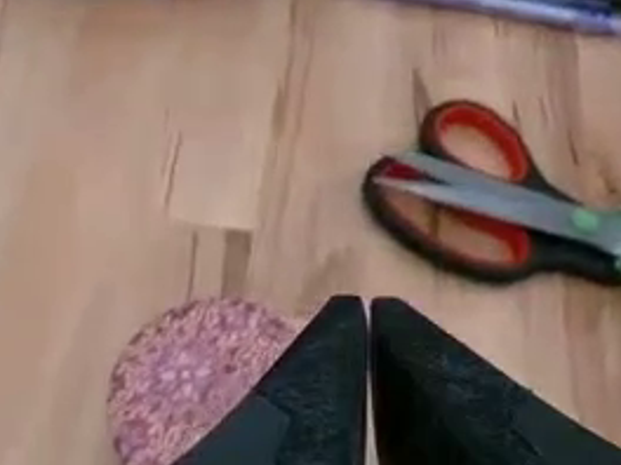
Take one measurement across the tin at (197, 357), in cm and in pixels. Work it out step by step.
True size ≈ 5.6 cm
Edge pixels: (113, 442), (253, 302)
Apparent size = √((253 - 113)² + (442 - 302)²) = 198 px
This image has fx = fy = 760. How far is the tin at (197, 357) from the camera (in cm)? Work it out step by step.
Depth = focal length · true size / apparent size = 760 · 5.6 / 198 = 21.5 cm
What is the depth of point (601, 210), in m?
0.311
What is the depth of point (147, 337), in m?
0.222
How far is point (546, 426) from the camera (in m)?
0.067
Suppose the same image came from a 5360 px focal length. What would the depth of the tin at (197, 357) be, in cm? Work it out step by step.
Depth = focal length · true size / apparent size = 5360 · 5.6 / 198 = 151.6 cm
